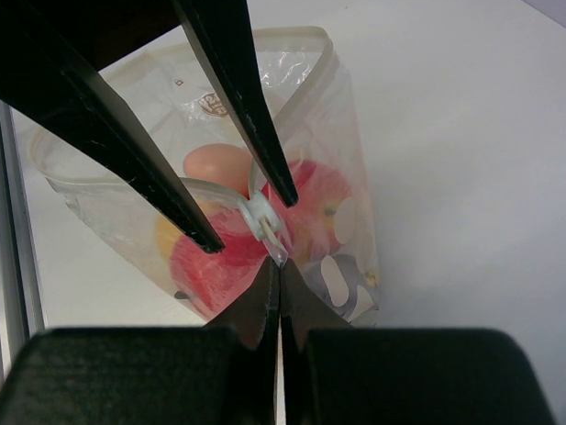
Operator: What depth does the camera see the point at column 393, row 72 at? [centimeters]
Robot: 46.0 cm
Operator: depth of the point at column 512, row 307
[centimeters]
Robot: 31.4 cm
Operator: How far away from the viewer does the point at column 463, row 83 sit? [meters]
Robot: 0.433 m
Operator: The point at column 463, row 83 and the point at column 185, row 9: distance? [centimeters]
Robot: 44.0 cm
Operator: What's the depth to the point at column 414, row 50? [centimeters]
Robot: 47.0 cm
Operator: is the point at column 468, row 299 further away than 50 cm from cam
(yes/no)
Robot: No
